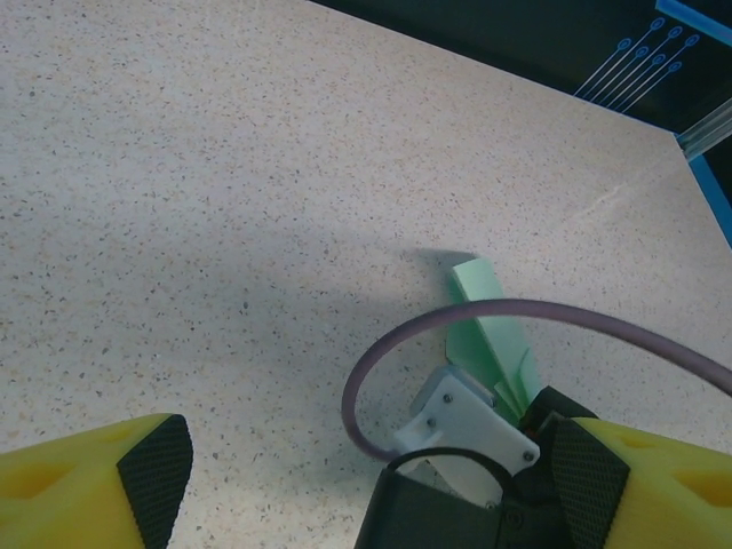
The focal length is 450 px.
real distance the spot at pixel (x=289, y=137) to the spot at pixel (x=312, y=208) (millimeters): 81
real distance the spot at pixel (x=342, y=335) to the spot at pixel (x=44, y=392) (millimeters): 196
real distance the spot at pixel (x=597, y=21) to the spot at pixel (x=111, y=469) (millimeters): 764
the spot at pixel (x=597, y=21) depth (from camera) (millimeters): 618
